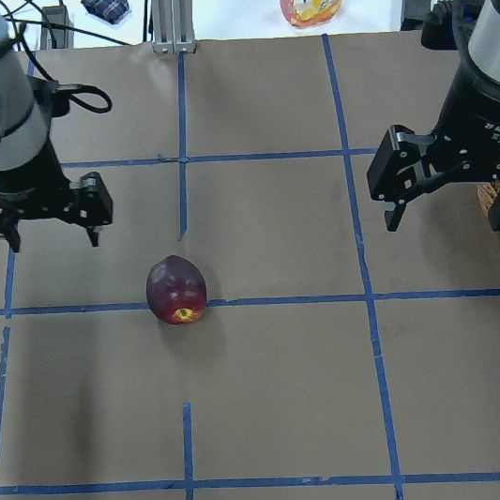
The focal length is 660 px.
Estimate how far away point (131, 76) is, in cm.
105.2
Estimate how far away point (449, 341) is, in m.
0.840
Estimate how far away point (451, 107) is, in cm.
46.9
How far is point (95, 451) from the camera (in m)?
0.805
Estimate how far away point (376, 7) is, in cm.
119.8
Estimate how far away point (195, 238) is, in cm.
92.1
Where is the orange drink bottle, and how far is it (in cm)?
(305, 2), 114.7 cm
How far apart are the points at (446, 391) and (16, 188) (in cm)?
57.0
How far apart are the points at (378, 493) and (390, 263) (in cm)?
31.3
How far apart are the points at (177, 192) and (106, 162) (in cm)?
12.3
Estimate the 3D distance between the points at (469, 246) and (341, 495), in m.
0.392
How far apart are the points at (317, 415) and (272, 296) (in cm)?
16.9
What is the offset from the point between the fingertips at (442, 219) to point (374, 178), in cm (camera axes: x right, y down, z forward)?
-7.4, -2.8, -4.2
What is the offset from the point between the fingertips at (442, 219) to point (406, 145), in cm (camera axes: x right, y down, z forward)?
-6.5, -4.3, -9.1
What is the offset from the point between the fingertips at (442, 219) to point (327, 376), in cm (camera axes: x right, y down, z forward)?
-4.3, 16.3, 24.6
